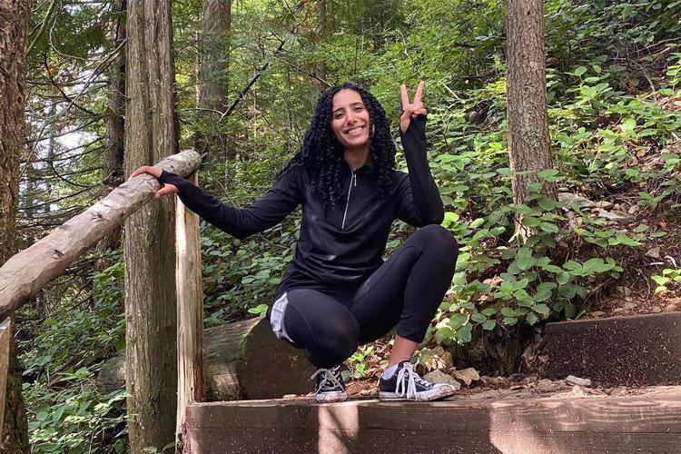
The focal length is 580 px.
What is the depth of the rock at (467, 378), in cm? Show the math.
Endpoints: (453, 376), (478, 372)
True size ≈ 15.6 cm
Size in pixels = √((478 − 453)² + (376 − 372)²) = 25 px
Depth = focal length × true size / size in pixels = 580 × 15.6 / 25 = 361.9 cm
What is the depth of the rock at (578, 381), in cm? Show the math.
Endpoints: (565, 378), (591, 384)
True size ≈ 14.4 cm
Size in pixels = √((591 − 565)² + (384 − 378)²) = 27 px
Depth = focal length × true size / size in pixels = 580 × 14.4 / 27 = 309.3 cm
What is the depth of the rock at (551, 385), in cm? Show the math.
Endpoints: (535, 385), (565, 385)
True size ≈ 15.3 cm
Size in pixels = 565 − 535 = 30 px
Depth = focal length × true size / size in pixels = 580 × 15.3 / 30 = 295.8 cm
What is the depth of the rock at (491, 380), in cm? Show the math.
Endpoints: (481, 380), (505, 381)
True size ≈ 14.8 cm
Size in pixels = √((505 − 481)² + (381 − 380)²) = 24 px
Depth = focal length × true size / size in pixels = 580 × 14.8 / 24 = 357.7 cm
